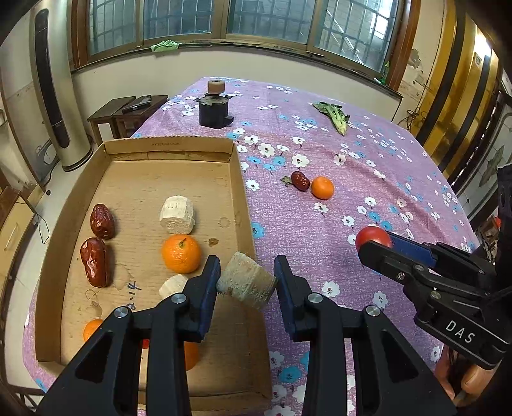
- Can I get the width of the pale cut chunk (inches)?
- 1.2 inches
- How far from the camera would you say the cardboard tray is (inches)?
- 8.2 inches
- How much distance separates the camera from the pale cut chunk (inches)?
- 3.8 inches
